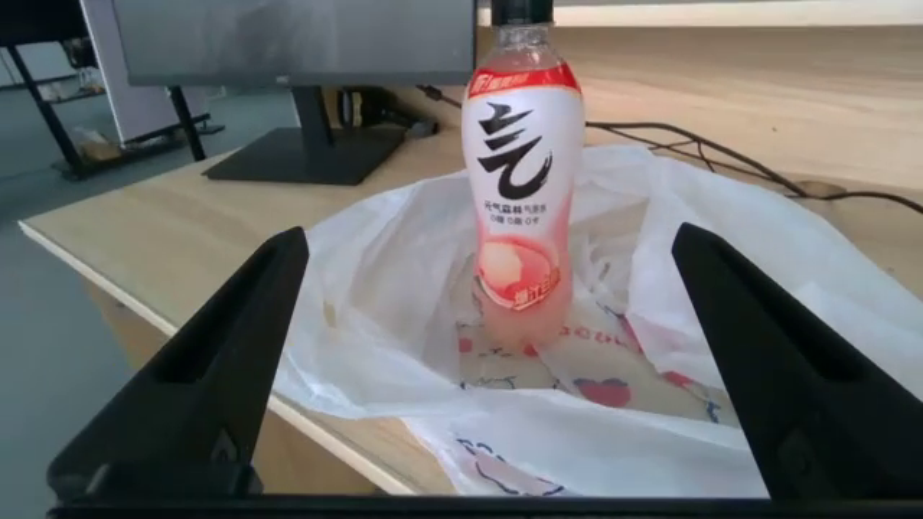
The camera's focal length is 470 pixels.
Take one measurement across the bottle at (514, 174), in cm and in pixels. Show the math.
Physical span ≈ 5.5 cm
Endpoints: (469, 174), (576, 174)
Span in pixels = 576 − 469 = 107 px
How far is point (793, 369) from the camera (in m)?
0.08
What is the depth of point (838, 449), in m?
0.07
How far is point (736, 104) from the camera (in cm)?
50.9
